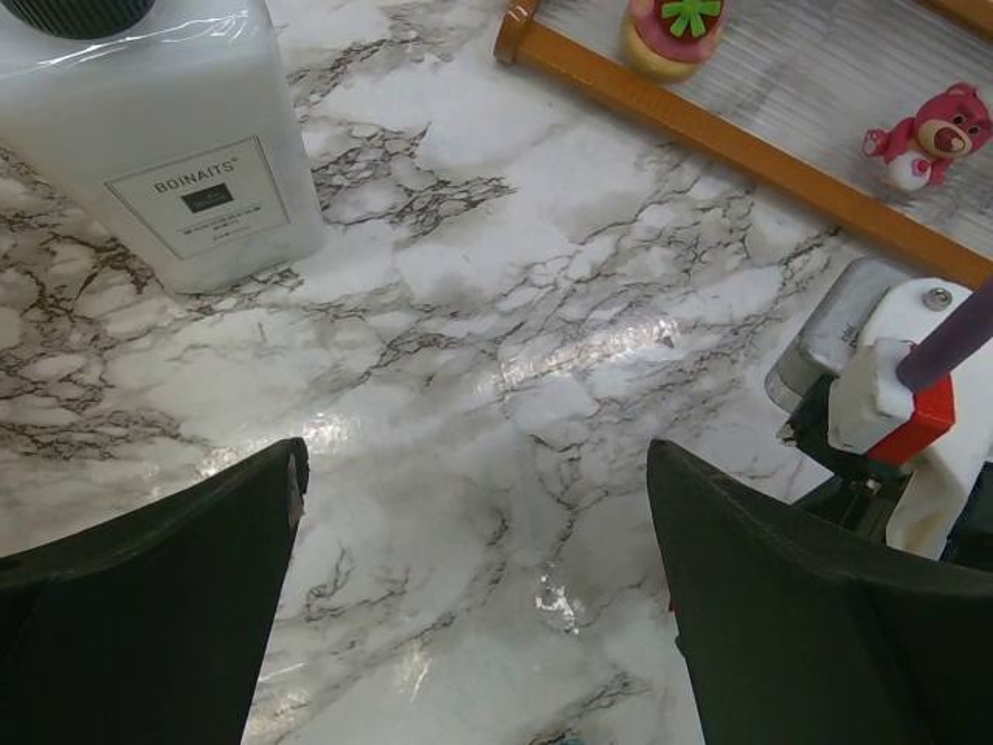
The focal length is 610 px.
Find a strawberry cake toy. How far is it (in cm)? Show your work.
Location: (671, 38)
Edge pixels: (624, 41), (719, 41)
Size in pixels = 719 - 624 = 95 px
True size ≈ 4.8 cm
Distance = focal length * true size / size in pixels = 610 * 4.8 / 95 = 30.8 cm
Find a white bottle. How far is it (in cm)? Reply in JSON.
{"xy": [149, 107], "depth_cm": 15.8}
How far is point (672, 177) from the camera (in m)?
0.350
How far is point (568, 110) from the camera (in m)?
0.343
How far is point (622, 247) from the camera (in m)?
0.338
